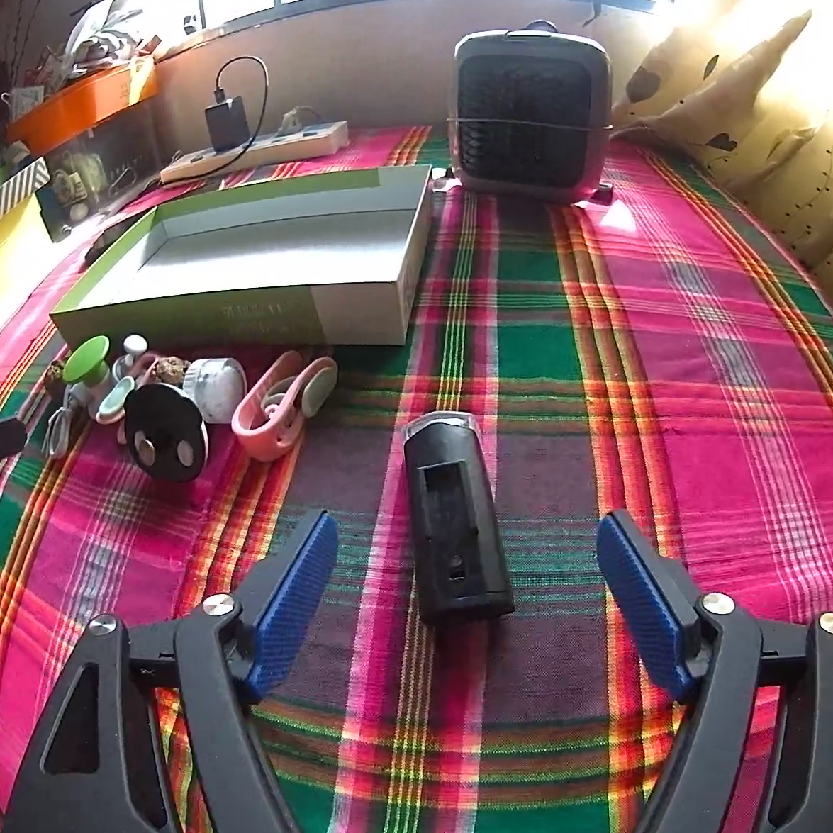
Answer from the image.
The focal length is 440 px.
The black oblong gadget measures 1.0 inches across.
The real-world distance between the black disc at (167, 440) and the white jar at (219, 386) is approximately 1.2 inches.
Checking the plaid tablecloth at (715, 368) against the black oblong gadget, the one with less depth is the black oblong gadget.
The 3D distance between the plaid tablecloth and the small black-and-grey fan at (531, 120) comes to 8.0 inches.
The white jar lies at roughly 6.0 inches from the camera.
